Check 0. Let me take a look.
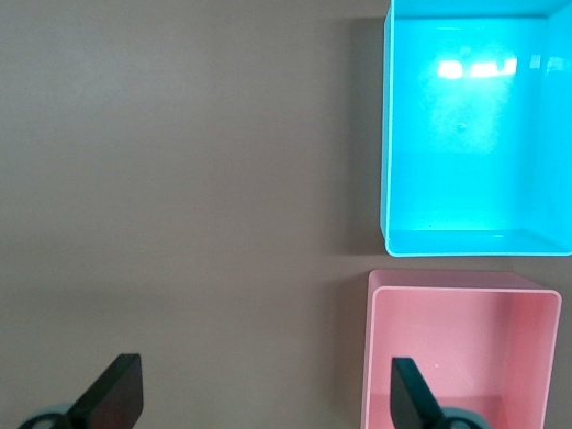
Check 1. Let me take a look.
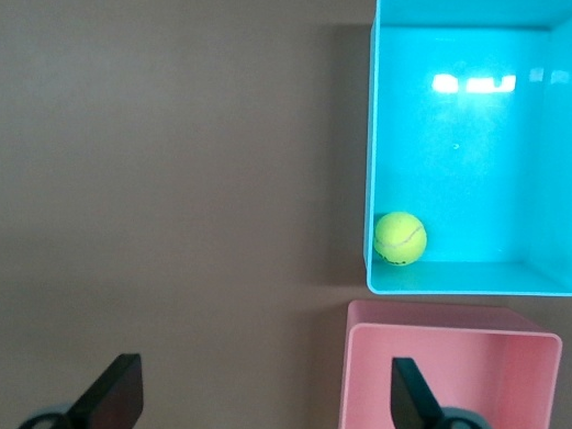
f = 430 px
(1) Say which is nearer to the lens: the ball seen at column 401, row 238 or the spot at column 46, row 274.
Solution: The ball seen at column 401, row 238 is nearer.
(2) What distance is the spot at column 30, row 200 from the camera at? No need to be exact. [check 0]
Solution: The depth is 643 mm.
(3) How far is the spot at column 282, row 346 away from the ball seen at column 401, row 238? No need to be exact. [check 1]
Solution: 225 mm or so.
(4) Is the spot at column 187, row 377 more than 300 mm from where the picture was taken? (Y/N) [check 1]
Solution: Y
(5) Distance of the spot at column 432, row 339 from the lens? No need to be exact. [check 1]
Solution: I'd say 573 mm.
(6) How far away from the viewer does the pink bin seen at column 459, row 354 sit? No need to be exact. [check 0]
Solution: Estimated at 650 mm.
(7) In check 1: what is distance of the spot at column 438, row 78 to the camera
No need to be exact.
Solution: The depth is 522 mm.
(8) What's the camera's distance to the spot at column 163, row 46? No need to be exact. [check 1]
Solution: About 527 mm from the camera.
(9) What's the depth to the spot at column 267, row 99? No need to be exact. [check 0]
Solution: 597 mm from the camera.
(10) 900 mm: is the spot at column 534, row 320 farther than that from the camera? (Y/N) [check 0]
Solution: N
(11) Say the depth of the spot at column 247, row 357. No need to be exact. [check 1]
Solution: The depth is 592 mm.
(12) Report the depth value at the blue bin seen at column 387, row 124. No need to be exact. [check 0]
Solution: 540 mm from the camera.
